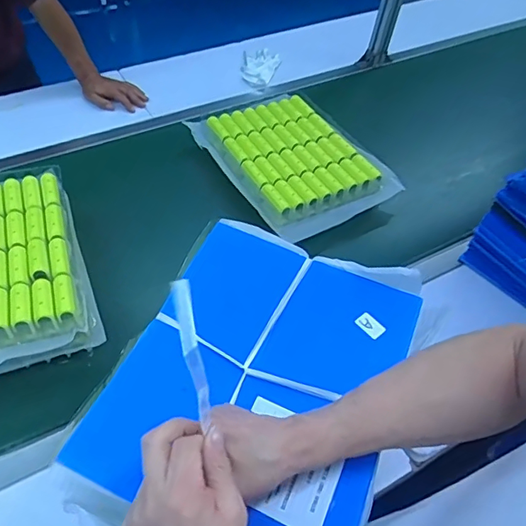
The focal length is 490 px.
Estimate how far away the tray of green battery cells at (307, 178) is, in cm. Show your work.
Edges: (183, 122), (404, 187)
Real size ≈ 49.9 cm
Apparent size = √((404 − 183)² + (187 − 122)²) = 230 px
Distance = focal length × real size ÷ apparent size = 490 × 49.9 ÷ 230 = 106.3 cm
